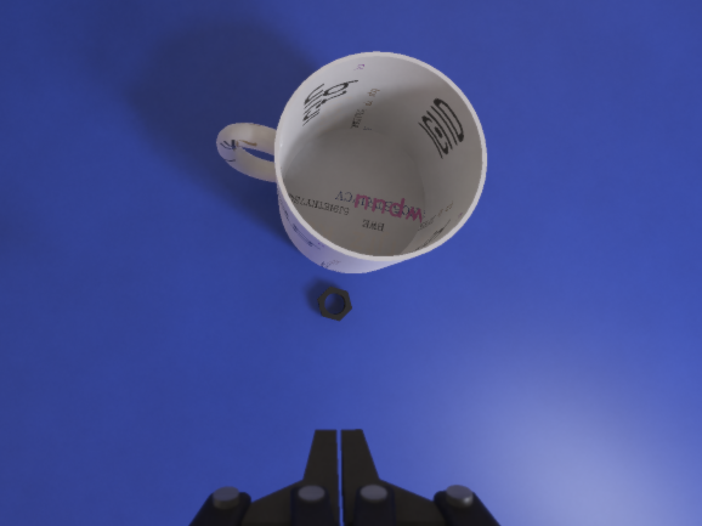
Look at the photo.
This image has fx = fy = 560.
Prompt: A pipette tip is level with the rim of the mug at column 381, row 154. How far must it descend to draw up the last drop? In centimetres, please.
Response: Approximately 8.8 centimeters

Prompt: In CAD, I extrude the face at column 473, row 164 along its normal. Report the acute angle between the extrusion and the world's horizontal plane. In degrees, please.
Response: Approximately 0°

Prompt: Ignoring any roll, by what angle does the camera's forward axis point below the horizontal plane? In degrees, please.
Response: Approximately 82°

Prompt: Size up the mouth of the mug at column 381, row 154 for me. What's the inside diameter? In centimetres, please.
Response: Approximately 7.8 centimeters

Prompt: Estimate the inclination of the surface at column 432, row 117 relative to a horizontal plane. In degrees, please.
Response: Approximately 90°

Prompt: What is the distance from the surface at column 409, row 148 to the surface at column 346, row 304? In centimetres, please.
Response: Approximately 8.8 centimeters

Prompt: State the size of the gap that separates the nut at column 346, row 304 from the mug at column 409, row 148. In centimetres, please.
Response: Approximately 0.9 centimeters

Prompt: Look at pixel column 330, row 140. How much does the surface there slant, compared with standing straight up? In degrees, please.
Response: Approximately 89°

